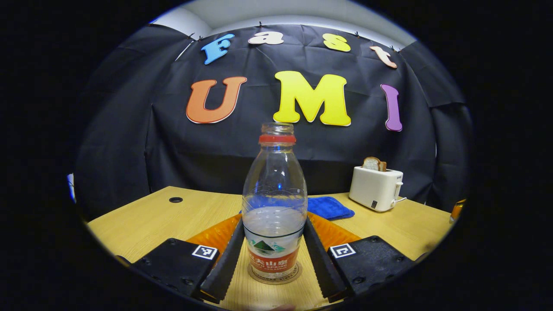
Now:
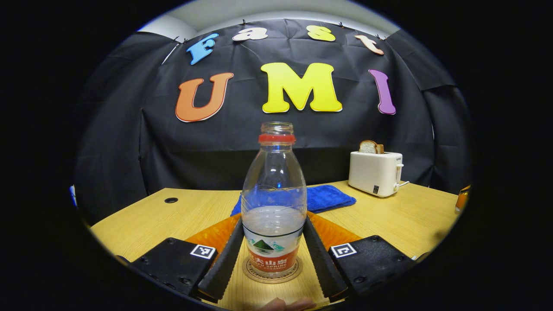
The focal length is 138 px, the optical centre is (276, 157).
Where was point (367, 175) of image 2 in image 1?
[367, 190]
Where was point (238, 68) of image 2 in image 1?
[252, 73]
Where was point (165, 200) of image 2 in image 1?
[169, 199]
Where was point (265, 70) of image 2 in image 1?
[278, 78]
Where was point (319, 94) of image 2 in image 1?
[330, 107]
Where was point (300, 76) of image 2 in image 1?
[313, 87]
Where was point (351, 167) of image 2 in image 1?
[353, 182]
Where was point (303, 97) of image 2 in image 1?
[314, 109]
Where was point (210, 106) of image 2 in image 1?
[222, 110]
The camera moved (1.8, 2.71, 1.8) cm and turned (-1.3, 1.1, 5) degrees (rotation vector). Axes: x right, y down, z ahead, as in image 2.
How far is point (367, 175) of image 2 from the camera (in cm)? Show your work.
In image 1: (367, 190)
Lens distortion: too large to triangulate
Depth by eye ≈ 42.9 cm
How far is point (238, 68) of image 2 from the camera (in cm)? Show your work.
In image 1: (252, 73)
Lens distortion: too large to triangulate
Depth by eye ≈ 53.4 cm
